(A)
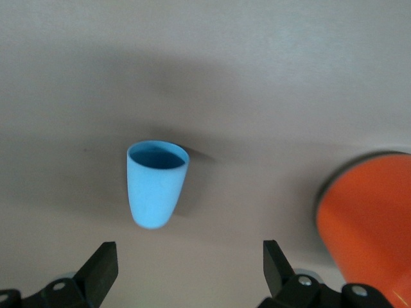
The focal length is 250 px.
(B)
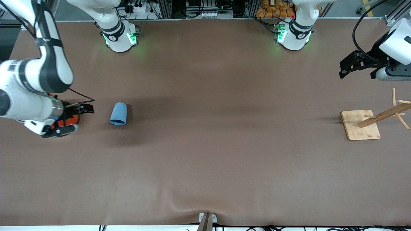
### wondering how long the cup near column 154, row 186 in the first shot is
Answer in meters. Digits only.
0.119

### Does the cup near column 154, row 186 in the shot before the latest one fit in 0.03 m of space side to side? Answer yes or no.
No

